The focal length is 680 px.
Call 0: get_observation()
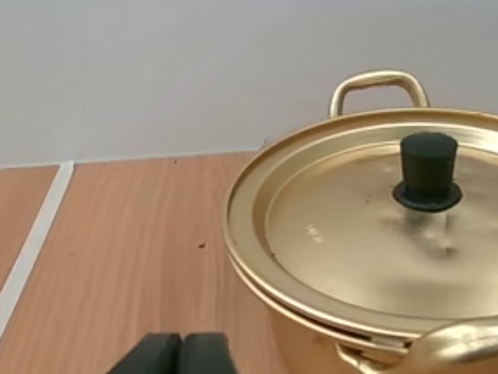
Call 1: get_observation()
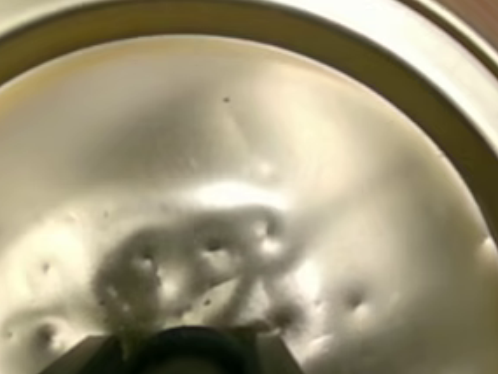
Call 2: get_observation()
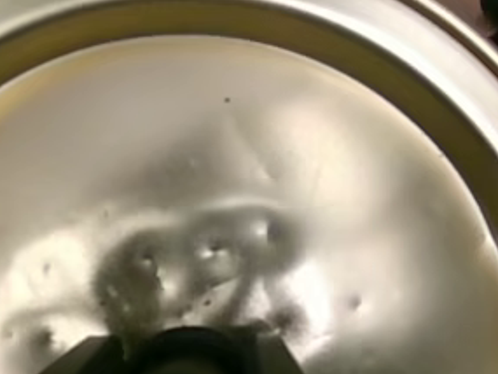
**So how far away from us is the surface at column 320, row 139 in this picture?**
15.7 cm

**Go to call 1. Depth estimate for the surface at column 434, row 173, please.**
16.0 cm

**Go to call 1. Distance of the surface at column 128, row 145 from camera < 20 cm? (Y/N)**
Y

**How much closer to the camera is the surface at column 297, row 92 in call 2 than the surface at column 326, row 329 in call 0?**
7.0 cm

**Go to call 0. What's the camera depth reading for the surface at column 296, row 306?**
23.3 cm

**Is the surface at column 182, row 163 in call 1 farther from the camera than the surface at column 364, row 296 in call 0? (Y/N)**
N

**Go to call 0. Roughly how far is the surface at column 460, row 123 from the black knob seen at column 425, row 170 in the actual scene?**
8.5 cm

